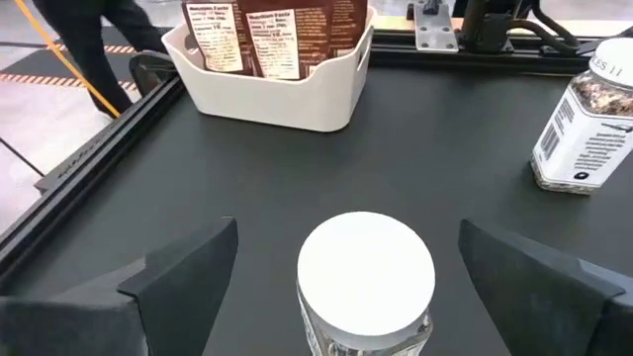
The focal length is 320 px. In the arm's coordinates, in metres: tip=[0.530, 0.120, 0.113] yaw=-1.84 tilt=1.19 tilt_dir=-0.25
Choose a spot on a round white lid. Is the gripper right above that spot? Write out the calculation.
Round white lid: pixel (366, 272)
Going straight down, the gripper lands at: (348, 241)
Gap right in the picture ≈ 0.005 m
Gap up in the picture ≈ -0.011 m
Picture right, in the arm's axes = (cos(yaw), sin(yaw)) = (cos(-1.84), sin(-1.84)) = (-0.266, -0.964)
Picture up, in the arm's axes = (-sin(yaw), cos(yaw)) = (0.964, -0.266)
Move = gap right * picture right + gap up * picture up = 0.005 * (-0.266, -0.964) + (-0.011) * (0.964, -0.266) = (-0.012, -0.002) m
Target = tip + move = (0.530, 0.120) + (-0.012, -0.002) = (0.518, 0.118) m
Length of the move = sqrt((-0.012)^2 + (-0.002)^2) = 0.012 m
Lined up (within 0.02 m)? 0.012 < 0.02, so yes
